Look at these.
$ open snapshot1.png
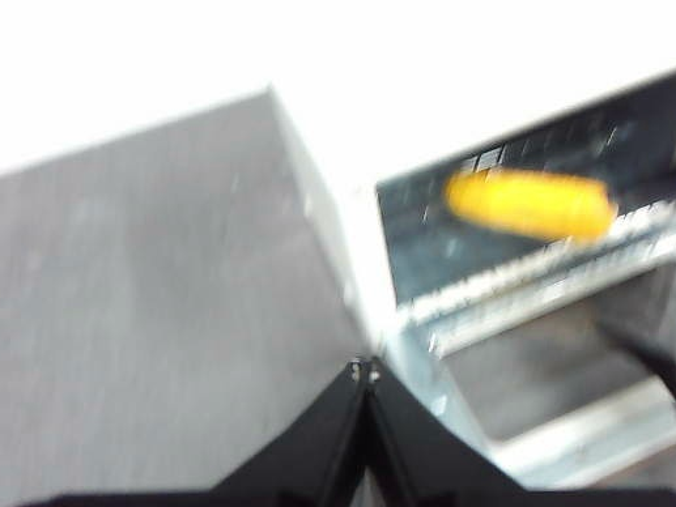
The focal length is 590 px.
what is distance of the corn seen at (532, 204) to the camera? 43.5 cm.
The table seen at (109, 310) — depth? 62.0 cm.
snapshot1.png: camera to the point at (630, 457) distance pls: 36.8 cm.
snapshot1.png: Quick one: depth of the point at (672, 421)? 37.7 cm.
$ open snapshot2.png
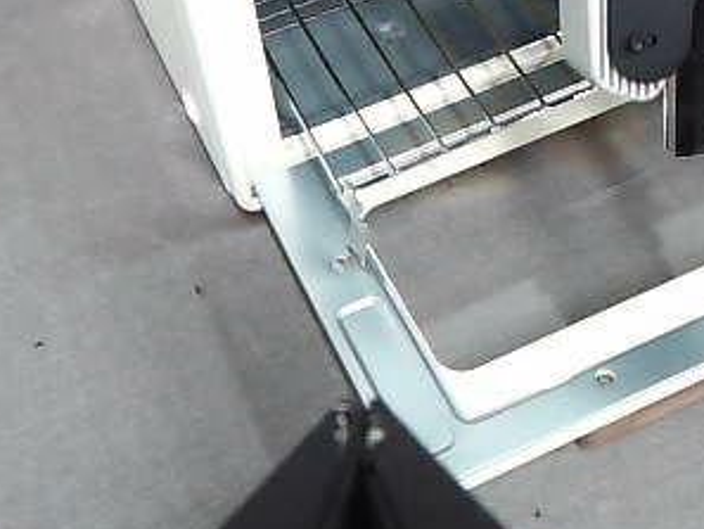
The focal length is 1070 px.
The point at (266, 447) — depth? 44.4 cm.
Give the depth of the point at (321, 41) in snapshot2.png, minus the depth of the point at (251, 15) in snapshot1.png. -26.8 cm.
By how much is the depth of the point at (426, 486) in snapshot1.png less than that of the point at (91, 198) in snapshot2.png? 44.4 cm.
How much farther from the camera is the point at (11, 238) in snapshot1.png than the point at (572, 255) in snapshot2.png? 25.7 cm.
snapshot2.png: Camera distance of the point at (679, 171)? 50.3 cm.
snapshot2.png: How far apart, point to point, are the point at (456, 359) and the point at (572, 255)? 7.5 cm.
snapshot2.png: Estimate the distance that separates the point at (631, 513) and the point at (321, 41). 26.3 cm.
